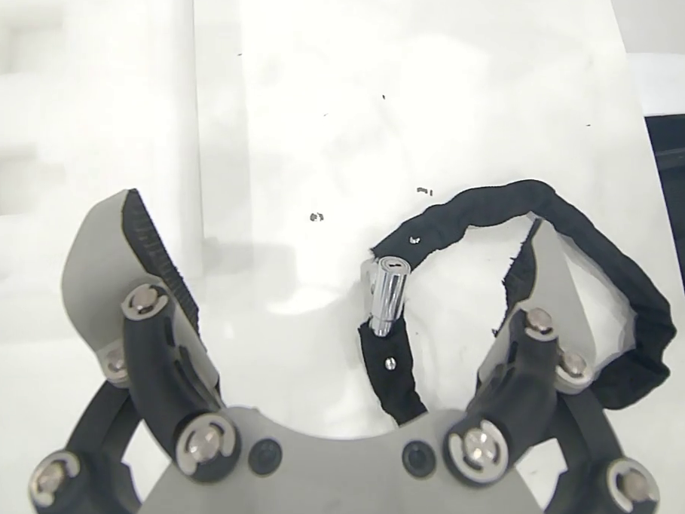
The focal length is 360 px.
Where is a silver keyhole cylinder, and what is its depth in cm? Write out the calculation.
Position in the image: (388, 289)
Opposite edges: (379, 336), (395, 256)
Size in pixels = sqrt((395 - 379)**2 + (336 - 256)**2) = 82 px
Actual size ~ 5.0 cm
Distance from the camera = focal length * actual size / size in pixels = 360 * 5.0 / 82 = 22.0 cm
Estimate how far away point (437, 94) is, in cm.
27.9
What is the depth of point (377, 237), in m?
0.252
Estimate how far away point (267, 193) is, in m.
0.248
